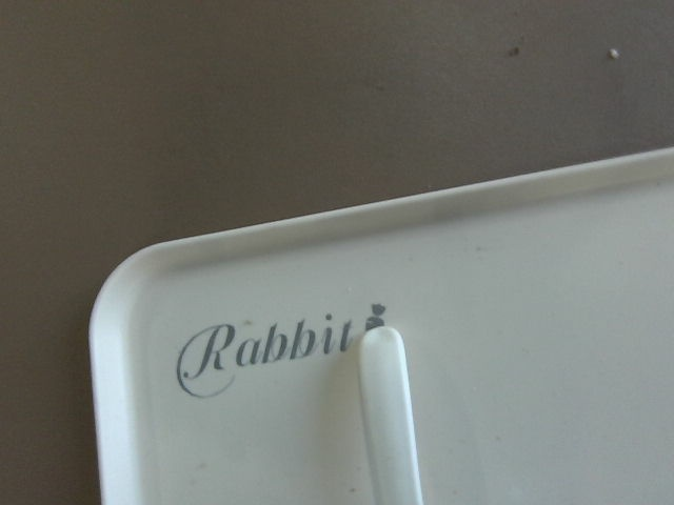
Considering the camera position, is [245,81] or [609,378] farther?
[245,81]

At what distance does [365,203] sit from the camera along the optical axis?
197 mm

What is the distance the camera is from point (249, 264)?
0.199 m

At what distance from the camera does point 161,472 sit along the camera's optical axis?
19.3cm

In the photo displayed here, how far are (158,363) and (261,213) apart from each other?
0.075m

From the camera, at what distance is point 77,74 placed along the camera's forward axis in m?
0.227

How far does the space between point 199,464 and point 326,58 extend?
175 millimetres

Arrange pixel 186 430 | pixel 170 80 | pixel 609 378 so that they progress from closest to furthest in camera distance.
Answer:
1. pixel 609 378
2. pixel 186 430
3. pixel 170 80

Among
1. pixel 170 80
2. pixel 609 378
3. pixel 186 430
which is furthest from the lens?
pixel 170 80

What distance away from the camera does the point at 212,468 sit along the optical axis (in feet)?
0.625

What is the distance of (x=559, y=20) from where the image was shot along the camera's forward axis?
0.195 meters

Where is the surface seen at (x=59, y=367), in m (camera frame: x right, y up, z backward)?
(-0.120, -0.050, -0.209)

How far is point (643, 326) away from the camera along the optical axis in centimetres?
17.3

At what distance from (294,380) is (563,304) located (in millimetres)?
105

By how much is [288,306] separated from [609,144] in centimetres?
13.9

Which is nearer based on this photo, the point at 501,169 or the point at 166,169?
the point at 501,169

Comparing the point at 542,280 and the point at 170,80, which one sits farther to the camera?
the point at 170,80

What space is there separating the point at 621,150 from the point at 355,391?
13.7cm

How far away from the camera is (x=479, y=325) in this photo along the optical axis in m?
0.182

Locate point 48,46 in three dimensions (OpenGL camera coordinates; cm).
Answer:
(-13.8, 9.8, -23.2)

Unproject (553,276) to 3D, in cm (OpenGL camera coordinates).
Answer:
(8.0, -0.9, -18.0)

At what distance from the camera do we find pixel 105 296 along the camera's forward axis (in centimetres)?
19.4

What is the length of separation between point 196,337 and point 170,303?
0.018 meters
